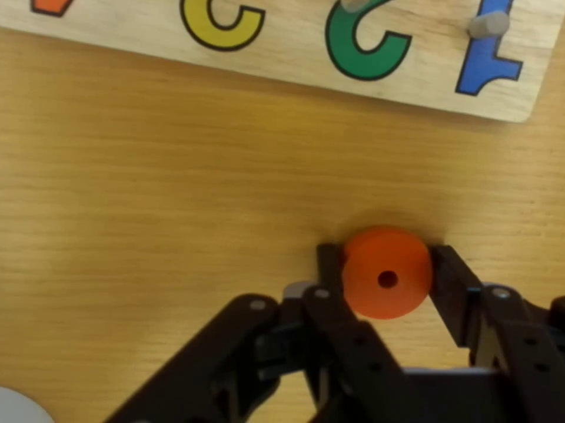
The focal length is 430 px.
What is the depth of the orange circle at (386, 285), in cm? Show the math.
Physical span: about 3.6 cm
Edge pixels: (386, 226), (386, 319)
Apparent span = 319 - 226 = 93 px
Depth = focal length * physical span / apparent span = 430 * 3.6 / 93 = 16.6 cm
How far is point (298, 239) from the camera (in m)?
0.17
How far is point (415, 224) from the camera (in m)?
0.17
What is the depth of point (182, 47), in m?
0.13
